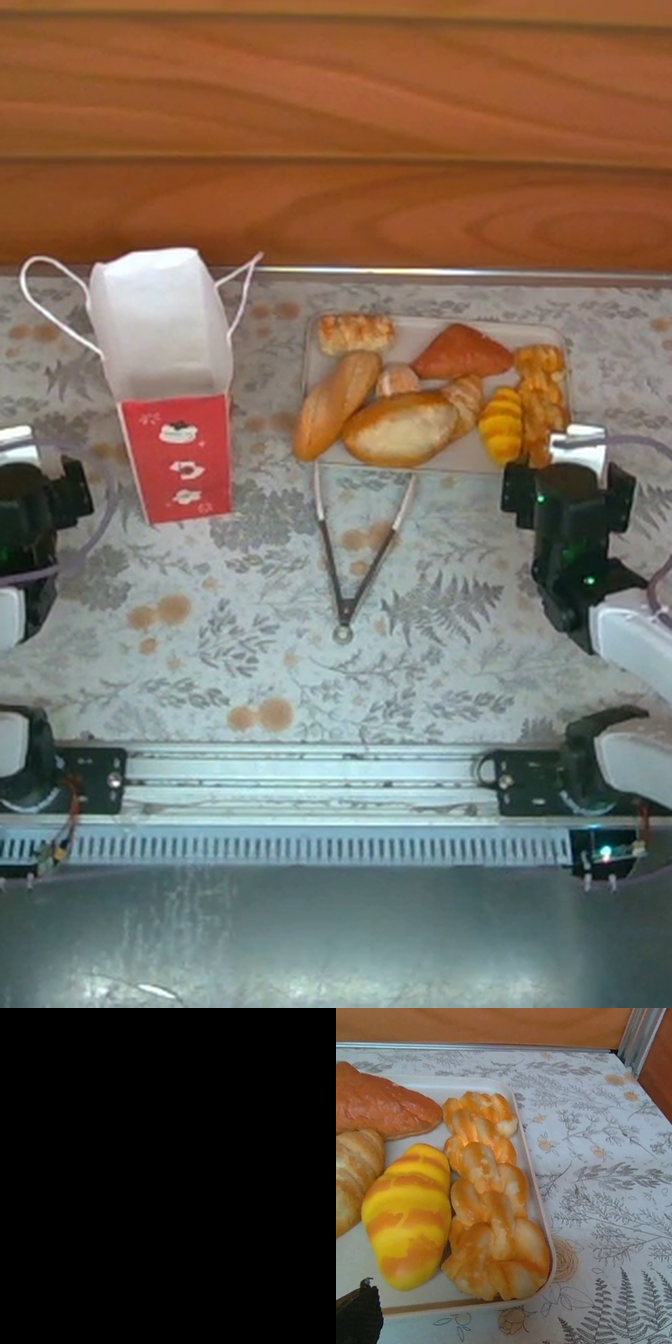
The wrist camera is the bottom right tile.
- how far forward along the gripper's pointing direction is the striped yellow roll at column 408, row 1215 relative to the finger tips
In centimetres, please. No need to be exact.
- About 11 cm along the axis.
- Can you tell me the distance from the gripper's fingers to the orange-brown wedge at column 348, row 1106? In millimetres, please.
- That's about 251 mm.
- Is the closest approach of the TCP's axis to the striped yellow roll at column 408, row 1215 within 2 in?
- No
